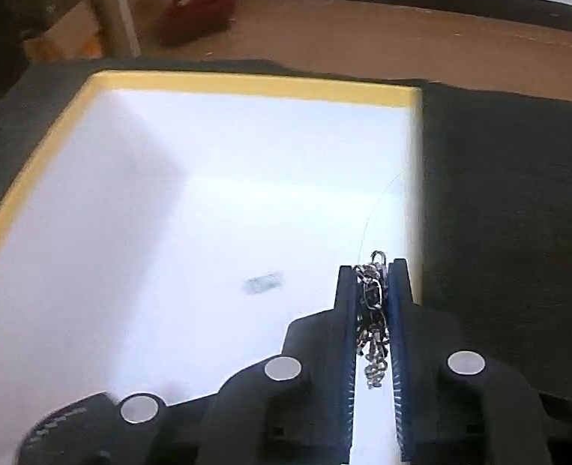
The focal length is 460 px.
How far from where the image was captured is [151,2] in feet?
4.31

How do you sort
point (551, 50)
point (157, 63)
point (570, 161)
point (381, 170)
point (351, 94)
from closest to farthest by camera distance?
point (351, 94), point (381, 170), point (570, 161), point (157, 63), point (551, 50)

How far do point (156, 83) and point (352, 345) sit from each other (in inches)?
11.19

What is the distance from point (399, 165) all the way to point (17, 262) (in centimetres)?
28.0

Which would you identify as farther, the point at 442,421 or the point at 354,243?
the point at 354,243

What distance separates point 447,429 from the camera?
7.0cm

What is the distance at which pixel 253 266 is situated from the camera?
34.0 centimetres

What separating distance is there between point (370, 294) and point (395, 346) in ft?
0.09

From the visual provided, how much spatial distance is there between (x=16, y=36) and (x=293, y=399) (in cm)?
104.7

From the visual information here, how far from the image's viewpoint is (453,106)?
1.422ft

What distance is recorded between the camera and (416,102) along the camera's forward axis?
27.4 centimetres

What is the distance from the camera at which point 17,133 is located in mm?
466

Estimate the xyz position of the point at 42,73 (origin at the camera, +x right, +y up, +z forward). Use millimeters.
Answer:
(-342, 197, 540)

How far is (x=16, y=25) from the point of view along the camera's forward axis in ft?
2.66

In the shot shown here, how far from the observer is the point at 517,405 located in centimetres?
6.7

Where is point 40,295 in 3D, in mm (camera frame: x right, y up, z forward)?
(-175, -50, 292)

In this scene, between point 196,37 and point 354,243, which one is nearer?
point 354,243
